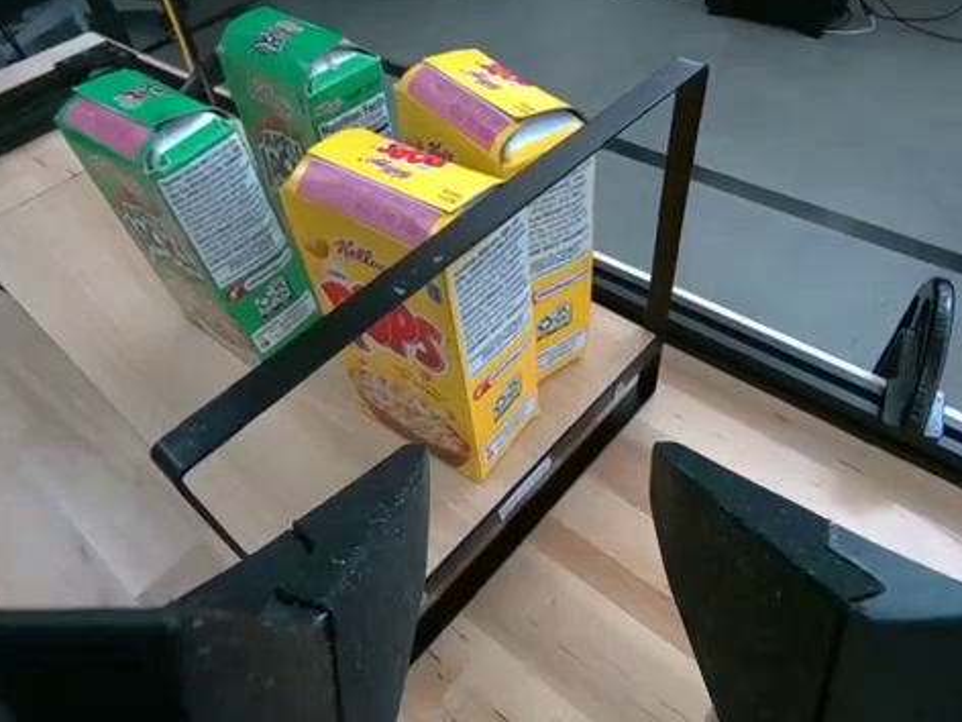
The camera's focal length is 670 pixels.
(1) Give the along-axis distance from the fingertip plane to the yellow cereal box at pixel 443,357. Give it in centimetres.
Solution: 11.2cm.
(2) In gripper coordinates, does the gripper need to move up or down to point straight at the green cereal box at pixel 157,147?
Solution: Up.
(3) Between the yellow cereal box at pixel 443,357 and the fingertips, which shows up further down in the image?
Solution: The fingertips.
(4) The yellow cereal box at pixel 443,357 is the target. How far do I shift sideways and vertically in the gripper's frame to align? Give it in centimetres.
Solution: 2.5cm left, then 2.3cm down.
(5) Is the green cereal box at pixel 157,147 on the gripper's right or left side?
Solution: Left.
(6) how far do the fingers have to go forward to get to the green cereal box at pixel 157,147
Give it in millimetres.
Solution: 151mm.
